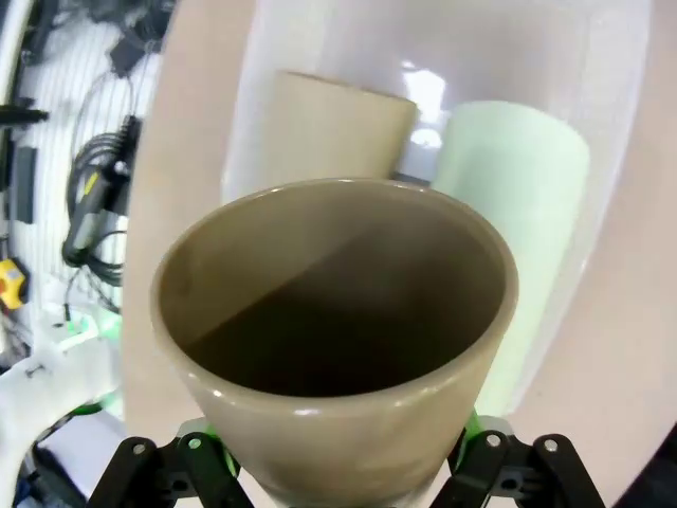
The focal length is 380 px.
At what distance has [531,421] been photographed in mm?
292

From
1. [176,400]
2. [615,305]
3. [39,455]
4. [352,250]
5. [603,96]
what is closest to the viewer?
[352,250]

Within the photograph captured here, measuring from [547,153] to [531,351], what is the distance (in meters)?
0.115

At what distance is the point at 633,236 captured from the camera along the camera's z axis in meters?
0.235

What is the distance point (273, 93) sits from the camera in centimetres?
18.7

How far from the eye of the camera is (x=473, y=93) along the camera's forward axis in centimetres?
24.4

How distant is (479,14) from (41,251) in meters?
0.796

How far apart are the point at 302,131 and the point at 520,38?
18.7 centimetres

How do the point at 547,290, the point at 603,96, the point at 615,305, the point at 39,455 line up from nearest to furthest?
1. the point at 547,290
2. the point at 603,96
3. the point at 615,305
4. the point at 39,455

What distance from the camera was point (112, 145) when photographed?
45.8 centimetres

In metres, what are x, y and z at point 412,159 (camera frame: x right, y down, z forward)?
(0.052, -0.079, 0.267)

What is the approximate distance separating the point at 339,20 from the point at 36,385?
613 mm

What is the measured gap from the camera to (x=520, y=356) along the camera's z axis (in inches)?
8.04

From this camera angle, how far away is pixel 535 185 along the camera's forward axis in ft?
0.540

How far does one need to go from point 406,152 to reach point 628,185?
0.577ft

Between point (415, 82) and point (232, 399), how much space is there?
25.7 cm

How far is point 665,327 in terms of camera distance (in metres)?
0.241

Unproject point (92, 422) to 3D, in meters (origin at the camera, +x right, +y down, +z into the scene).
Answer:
(-0.909, 0.567, 1.122)

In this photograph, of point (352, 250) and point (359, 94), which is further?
point (359, 94)

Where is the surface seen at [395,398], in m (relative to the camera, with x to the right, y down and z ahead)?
(0.009, 0.022, 0.062)

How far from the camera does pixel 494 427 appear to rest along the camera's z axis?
4.23 inches

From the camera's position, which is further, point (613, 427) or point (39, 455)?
point (39, 455)

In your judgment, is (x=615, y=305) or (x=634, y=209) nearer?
(x=634, y=209)
